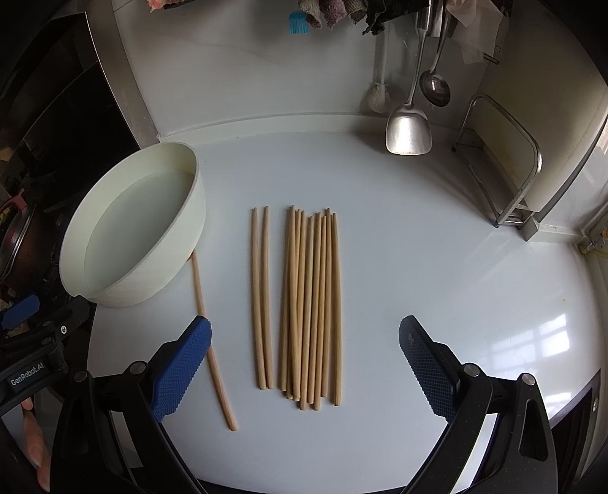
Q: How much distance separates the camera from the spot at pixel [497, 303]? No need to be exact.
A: 9 inches
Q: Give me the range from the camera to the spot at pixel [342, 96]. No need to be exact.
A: 14 inches
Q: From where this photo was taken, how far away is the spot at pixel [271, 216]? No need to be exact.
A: 12 inches
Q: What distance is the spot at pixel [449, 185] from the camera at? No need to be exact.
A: 14 inches
